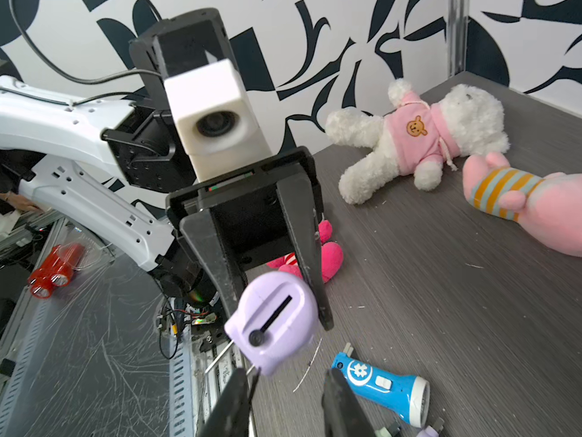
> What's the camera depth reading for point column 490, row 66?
68.4 centimeters
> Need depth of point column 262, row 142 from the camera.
18.0 centimeters
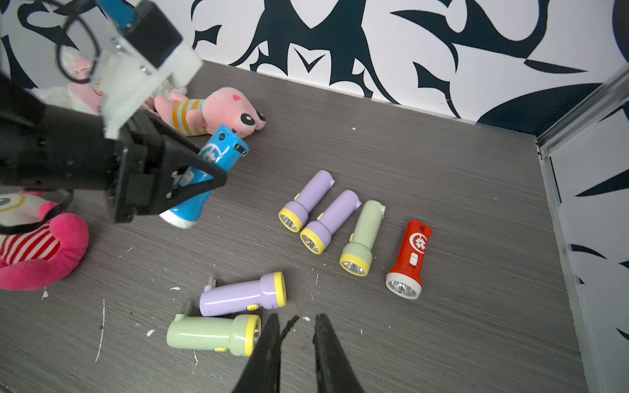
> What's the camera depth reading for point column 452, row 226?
39.2 centimeters
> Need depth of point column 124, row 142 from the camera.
15.8 centimeters
